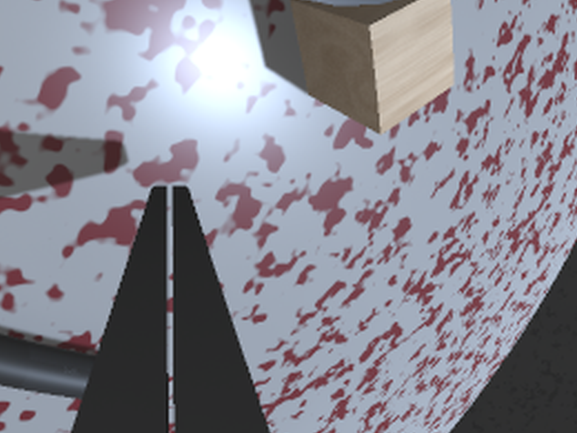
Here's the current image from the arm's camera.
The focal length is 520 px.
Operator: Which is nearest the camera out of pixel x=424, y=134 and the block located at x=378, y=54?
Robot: block located at x=378, y=54
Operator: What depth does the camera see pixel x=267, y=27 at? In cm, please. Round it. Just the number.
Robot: 13
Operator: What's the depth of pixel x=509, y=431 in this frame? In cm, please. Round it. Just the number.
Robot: 52
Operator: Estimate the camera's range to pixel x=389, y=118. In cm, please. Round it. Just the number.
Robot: 13
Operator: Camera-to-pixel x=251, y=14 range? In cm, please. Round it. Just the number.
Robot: 12
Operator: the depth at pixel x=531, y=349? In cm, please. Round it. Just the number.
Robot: 51
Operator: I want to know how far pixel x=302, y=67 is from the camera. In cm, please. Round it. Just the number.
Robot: 14
